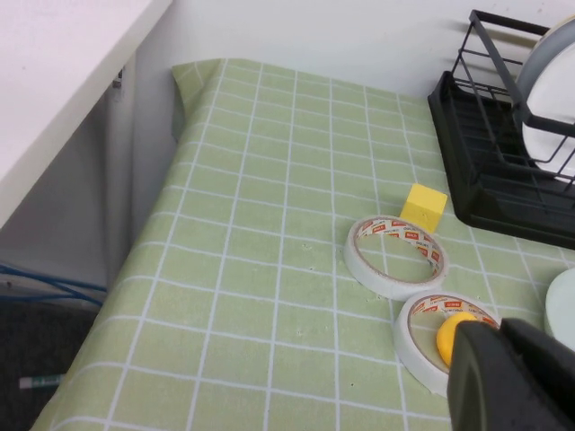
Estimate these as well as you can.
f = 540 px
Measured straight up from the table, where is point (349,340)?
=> 0.000 meters.
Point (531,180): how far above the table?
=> 0.025 meters.
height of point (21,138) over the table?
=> 0.081 meters.
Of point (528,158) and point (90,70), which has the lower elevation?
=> Point (528,158).
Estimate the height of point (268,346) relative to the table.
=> 0.000 meters.
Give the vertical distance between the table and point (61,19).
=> 0.080 meters.
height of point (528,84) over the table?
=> 0.108 meters.
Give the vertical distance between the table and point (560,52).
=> 0.156 meters.
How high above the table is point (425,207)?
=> 0.036 meters.
